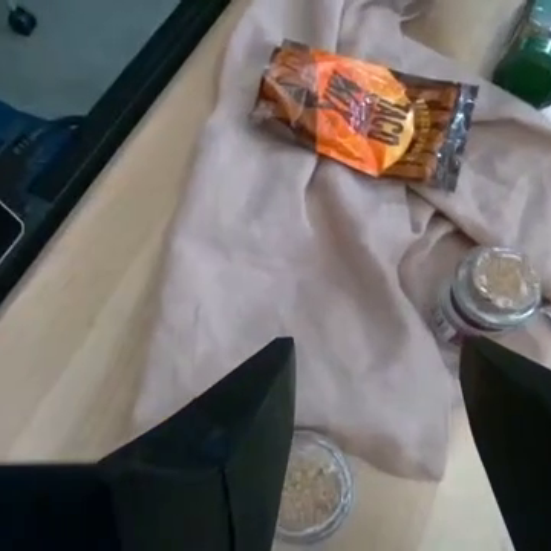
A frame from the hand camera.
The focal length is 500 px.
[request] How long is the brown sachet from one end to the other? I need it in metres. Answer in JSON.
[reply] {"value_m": 0.121}
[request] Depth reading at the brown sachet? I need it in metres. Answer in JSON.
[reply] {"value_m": 0.291}
